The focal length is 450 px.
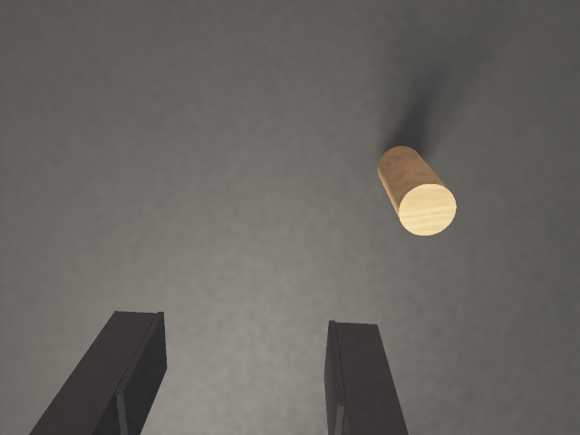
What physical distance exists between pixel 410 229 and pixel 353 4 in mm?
115

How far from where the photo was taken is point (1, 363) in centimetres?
32.4

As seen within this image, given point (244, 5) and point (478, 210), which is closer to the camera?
point (244, 5)

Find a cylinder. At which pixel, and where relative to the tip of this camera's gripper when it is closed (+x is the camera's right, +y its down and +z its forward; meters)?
[416, 191], offset (0.066, -0.045, 0.074)

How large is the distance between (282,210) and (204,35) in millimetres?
104

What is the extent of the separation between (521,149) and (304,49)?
13.1cm

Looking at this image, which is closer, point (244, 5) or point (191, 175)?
point (244, 5)

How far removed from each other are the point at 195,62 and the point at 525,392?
12.17 inches

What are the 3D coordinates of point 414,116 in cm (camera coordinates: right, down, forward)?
(6.7, -5.5, 24.5)

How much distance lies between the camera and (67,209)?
0.897 feet

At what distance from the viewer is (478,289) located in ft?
0.942

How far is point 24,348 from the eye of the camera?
12.49 inches

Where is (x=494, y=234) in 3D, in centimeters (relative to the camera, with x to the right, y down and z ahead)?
(12.3, 1.0, 27.1)

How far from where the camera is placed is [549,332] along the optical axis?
11.75 inches

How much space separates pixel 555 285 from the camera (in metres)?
0.284

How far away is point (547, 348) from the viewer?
30.4cm

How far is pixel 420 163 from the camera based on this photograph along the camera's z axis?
8.73 inches

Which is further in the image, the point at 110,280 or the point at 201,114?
the point at 110,280
